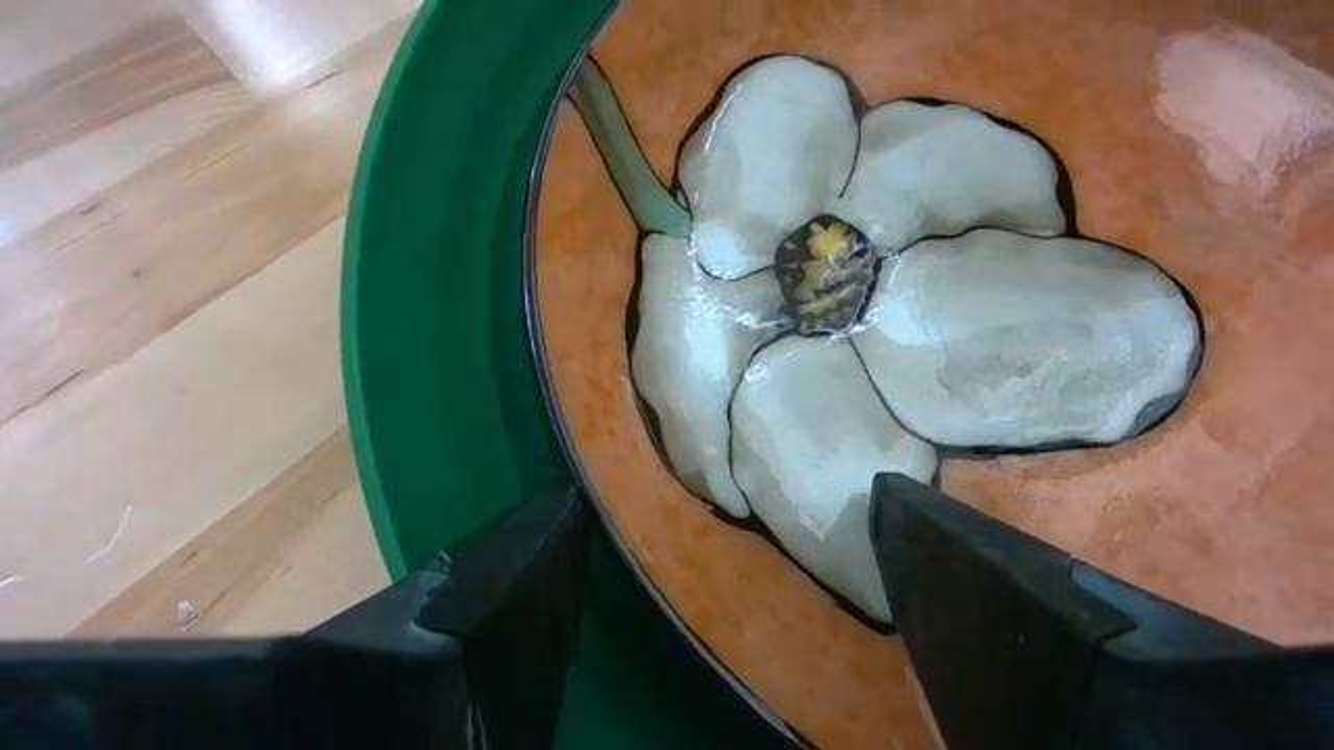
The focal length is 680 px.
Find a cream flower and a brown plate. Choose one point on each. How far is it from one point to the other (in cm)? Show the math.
Cream flower: pixel (882, 321), depth: about 14.2 cm
Brown plate: pixel (1147, 111), depth: about 15.3 cm
Offset across the image: about 8.2 cm
Depth offset = 15.3 - 14.2 = 1.1 cm
Straight-line distance = sqrt(offset across the image^2 + depth offset^2) = sqrt(8.2^2 + 1.1^2) = 8.3 cm
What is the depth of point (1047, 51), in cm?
15.9
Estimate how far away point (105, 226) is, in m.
0.14
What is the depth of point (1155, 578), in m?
0.12
